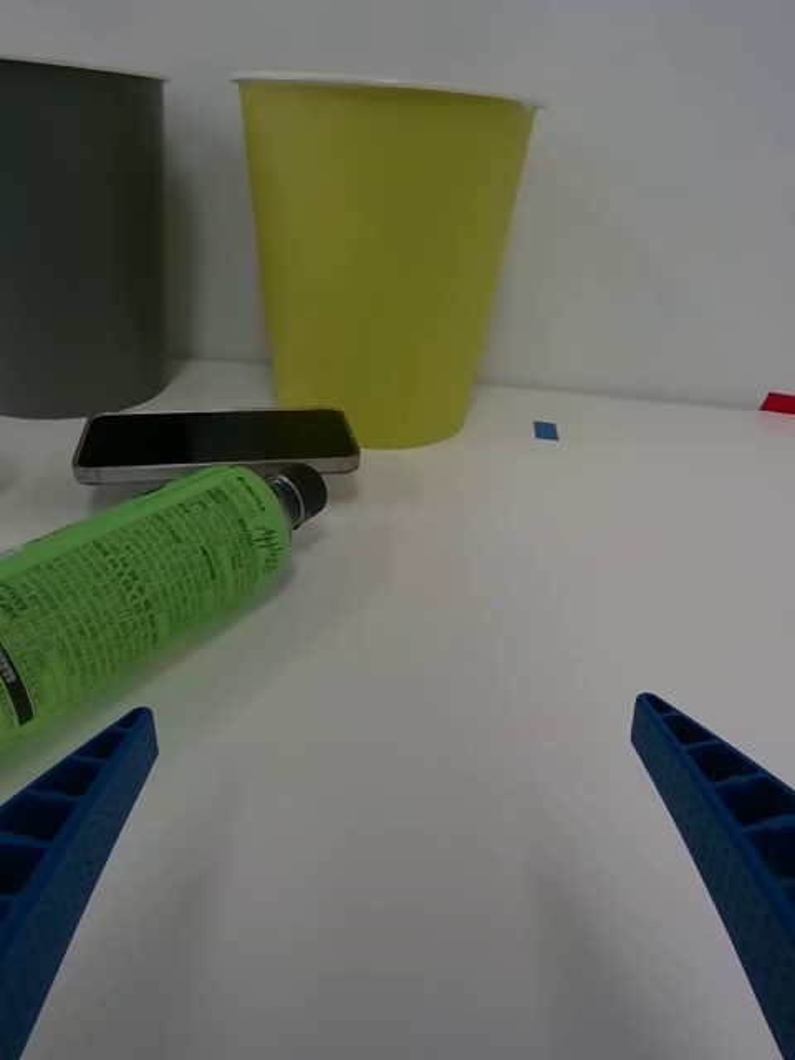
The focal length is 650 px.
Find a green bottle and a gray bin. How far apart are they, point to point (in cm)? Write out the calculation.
Green bottle: pixel (67, 616), depth ≈ 22.8 cm
Gray bin: pixel (81, 178), depth ≈ 41.9 cm
Gap across the image ≈ 27.5 cm
Depth gap = 41.9 - 22.8 = 19.1 cm
Distance = sqrt(gap across the image^2 + depth gap^2) = sqrt(27.5^2 + 19.1^2) = 33.5 cm
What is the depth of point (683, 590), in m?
0.359
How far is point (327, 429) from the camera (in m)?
0.415
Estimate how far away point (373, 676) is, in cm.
28.6
